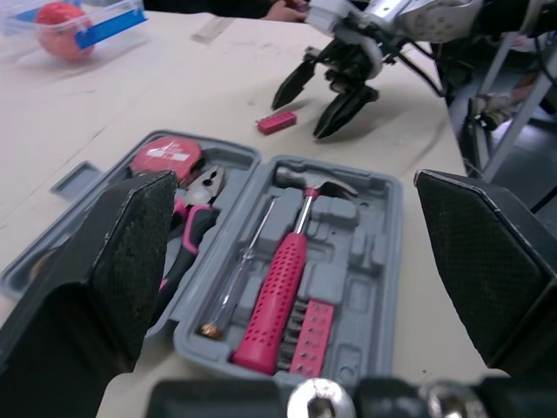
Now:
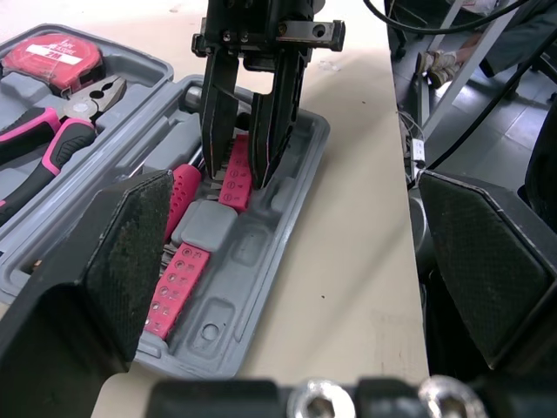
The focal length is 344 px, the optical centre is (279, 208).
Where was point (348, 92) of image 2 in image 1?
[417, 158]
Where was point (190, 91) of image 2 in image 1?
[278, 171]
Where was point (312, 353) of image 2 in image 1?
hidden
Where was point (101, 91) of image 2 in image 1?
[210, 180]
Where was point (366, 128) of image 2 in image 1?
hidden
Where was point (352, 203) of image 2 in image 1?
hidden
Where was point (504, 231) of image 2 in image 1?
on the gripper
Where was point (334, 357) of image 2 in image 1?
hidden
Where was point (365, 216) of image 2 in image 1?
hidden
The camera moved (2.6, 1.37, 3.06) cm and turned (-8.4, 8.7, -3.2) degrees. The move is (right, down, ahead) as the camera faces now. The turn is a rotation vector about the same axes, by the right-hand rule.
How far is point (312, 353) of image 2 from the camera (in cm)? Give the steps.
Same point in image 1: hidden, so can't triangulate
Depth by eye ~ 16.1 cm
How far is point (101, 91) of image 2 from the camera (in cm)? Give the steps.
Same point in image 1: (210, 180)
Lens distortion: small
With the camera's turn undone = (210, 180) rotated by (8.4, -8.7, 3.2) degrees = (154, 120)
Disparity in x = 154 - 101 = 53 px
Pixels from centre = 154 - 279 = -125 px
Depth = (focal length * move right - pixels from centre * move ahead) / disparity = (344 * 2.6 - (-125) * 3.06) / 53 = (894.4 - (-382.5)) / 53 = 1276.9 / 53 = 24.1 cm
